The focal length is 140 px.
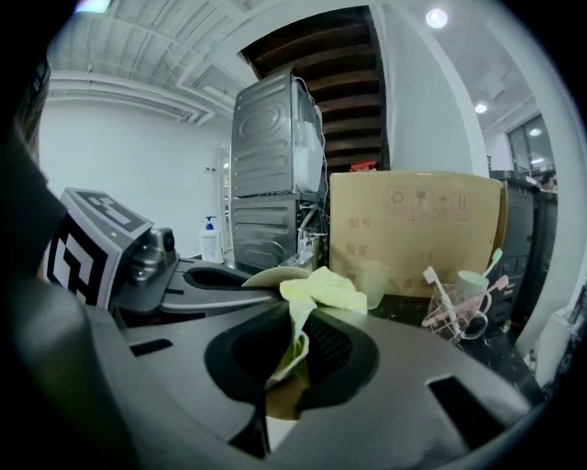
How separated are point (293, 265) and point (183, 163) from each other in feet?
7.797

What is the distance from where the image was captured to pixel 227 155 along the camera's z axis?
2231 mm

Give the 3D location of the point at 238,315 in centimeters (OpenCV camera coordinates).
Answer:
(-3.4, 5.0, 7.3)

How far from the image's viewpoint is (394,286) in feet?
1.069

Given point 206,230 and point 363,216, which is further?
point 206,230

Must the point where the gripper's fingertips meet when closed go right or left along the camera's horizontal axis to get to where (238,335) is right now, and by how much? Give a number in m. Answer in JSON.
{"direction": "left", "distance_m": 0.021}

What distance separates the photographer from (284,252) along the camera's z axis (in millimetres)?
751

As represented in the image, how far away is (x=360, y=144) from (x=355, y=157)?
24.1 centimetres

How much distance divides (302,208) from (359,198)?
414 millimetres

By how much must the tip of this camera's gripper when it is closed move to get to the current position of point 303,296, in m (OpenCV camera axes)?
(0.013, -0.004, -0.007)

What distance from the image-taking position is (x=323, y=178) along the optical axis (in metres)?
0.980

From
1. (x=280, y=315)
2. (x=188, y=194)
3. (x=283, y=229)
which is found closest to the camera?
(x=280, y=315)

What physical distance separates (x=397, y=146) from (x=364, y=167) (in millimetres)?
1329

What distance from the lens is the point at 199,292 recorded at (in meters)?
0.087

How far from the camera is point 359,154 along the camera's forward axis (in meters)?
1.702

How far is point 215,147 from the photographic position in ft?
6.550

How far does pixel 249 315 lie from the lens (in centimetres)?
7.4

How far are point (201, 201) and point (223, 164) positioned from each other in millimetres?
794

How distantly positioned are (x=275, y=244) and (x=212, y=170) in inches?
83.66

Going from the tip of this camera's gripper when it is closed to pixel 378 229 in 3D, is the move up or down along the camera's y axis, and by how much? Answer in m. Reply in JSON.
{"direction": "up", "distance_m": 0.061}

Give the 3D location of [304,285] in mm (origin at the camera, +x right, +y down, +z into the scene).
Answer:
(8, 43, 108)

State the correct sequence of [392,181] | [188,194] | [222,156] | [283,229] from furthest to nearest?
[222,156] → [188,194] → [283,229] → [392,181]

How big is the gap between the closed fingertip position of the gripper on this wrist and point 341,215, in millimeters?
298

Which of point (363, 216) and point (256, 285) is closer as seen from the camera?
point (256, 285)

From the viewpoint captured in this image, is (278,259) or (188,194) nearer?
(278,259)

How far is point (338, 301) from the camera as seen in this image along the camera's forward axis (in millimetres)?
97

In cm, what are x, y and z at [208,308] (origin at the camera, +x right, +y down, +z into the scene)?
(-5.8, 5.2, 7.7)
